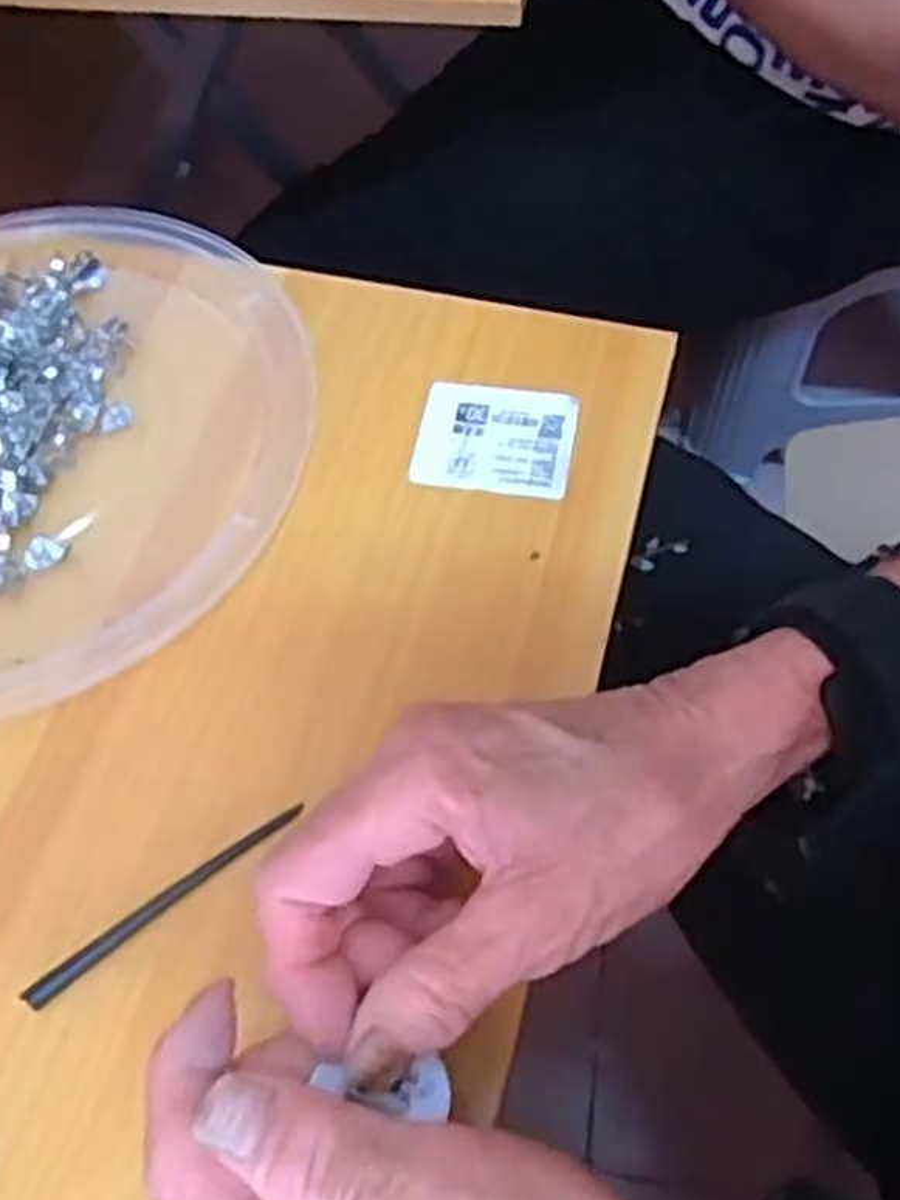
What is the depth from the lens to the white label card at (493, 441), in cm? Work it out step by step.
Edges: (416, 432), (573, 449)
Real span parallel to the image plane ~ 6.2 cm
Span in pixels = sqrt((573 - 416)**2 + (449 - 432)**2) = 158 px
Focal length ~ 1110 px
Distance = focal length * real span / span in pixels = 1110 * 6.2 / 158 = 43.6 cm
